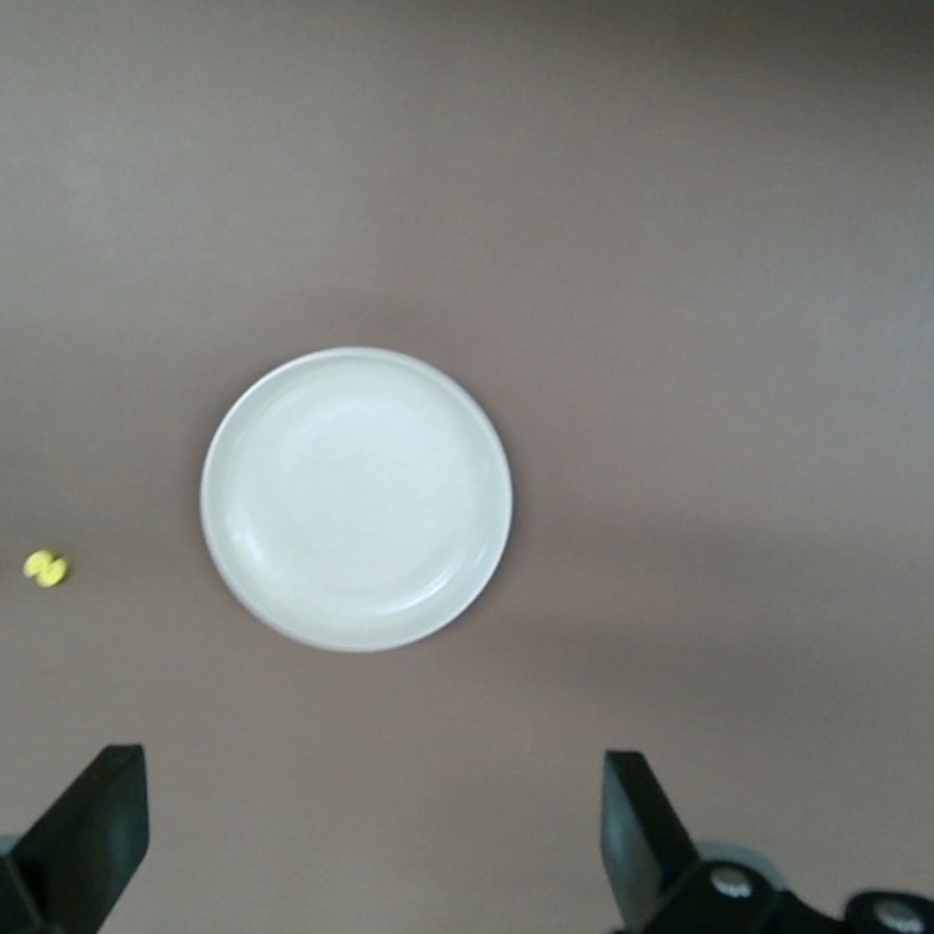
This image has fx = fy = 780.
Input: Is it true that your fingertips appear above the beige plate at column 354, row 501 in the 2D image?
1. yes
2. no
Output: 2
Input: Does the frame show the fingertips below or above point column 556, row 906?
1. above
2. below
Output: 1
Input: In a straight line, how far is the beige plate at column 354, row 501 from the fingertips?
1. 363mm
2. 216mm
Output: 1
